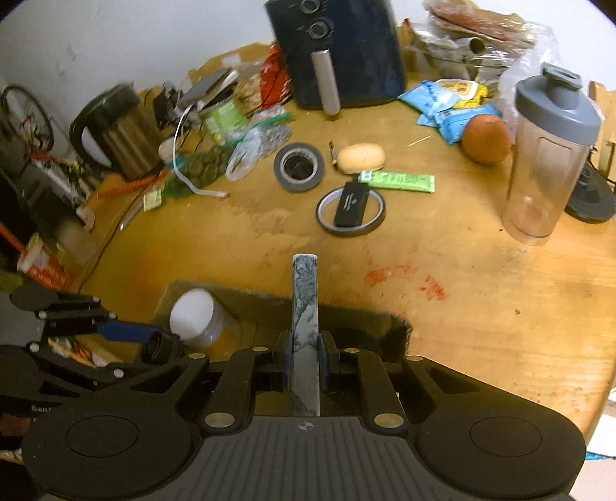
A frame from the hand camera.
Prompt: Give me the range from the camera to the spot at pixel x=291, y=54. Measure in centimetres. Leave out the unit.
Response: 46.9

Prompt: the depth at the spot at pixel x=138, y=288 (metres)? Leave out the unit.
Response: 0.409

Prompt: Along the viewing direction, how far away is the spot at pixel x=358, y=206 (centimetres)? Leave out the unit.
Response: 34.2

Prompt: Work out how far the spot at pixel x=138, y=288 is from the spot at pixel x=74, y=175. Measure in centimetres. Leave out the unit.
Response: 183.9

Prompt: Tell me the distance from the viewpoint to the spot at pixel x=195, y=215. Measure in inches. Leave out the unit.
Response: 18.5

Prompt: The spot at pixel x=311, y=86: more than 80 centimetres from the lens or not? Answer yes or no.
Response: no

